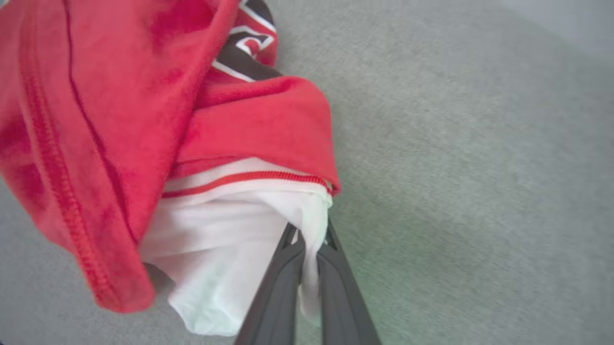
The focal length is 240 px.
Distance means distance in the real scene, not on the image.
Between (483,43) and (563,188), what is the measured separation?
0.119 m

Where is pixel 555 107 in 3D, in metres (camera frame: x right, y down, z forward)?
(0.176, -0.060, 0.160)

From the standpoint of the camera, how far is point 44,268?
6.50 inches

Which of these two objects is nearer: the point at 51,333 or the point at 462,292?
the point at 462,292

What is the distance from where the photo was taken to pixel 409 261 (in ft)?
0.462

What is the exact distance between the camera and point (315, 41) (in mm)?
176

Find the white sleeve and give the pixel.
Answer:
(225,248)

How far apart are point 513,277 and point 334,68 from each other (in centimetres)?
17.7

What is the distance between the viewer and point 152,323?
150mm

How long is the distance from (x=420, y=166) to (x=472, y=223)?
4.7 cm

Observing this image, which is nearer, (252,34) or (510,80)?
(252,34)

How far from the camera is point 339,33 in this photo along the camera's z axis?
0.177 meters

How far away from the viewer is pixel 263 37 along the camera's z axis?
0.150 meters

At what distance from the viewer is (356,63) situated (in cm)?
17.0

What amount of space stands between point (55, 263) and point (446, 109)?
0.987ft

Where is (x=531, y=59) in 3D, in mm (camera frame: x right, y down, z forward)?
(171, -101, 172)

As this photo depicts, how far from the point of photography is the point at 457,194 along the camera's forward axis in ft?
0.482
